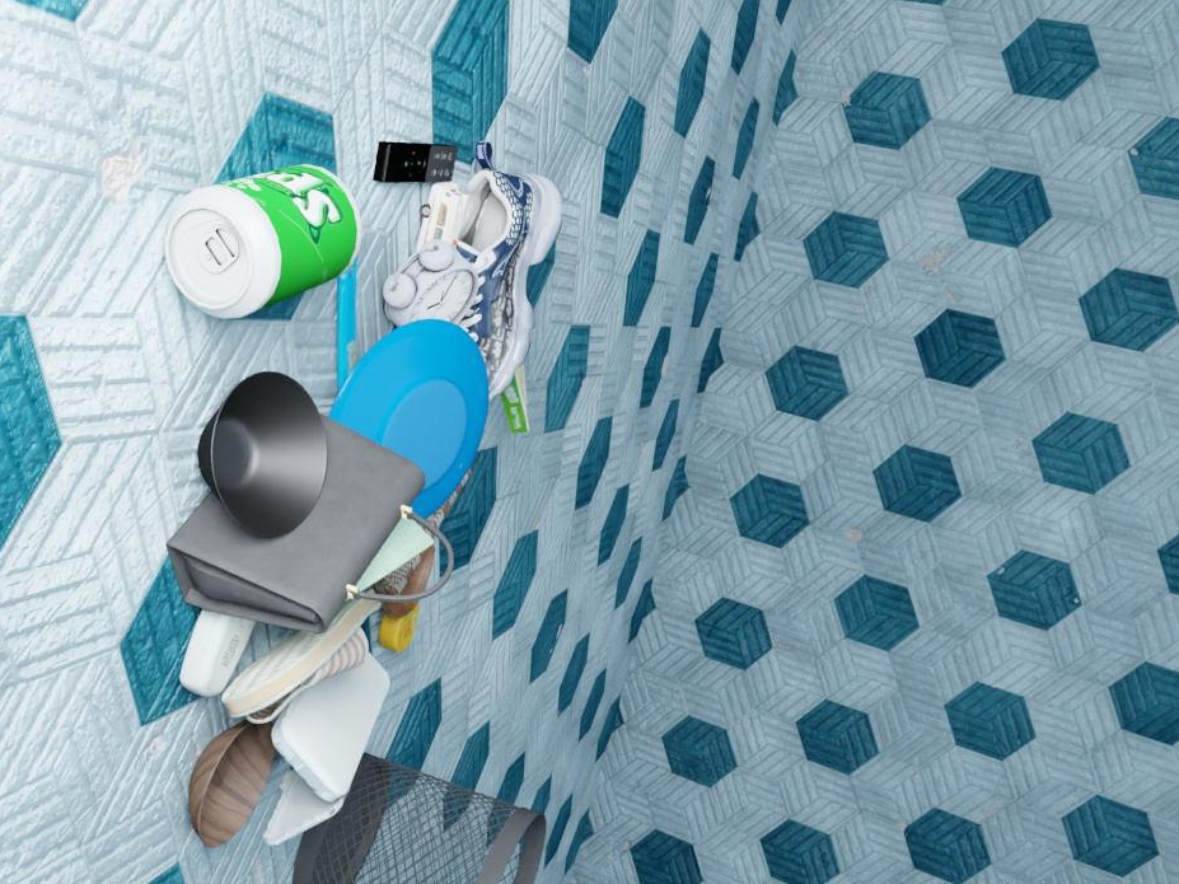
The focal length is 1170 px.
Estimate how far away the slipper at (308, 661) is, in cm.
105.2
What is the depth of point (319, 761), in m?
1.081
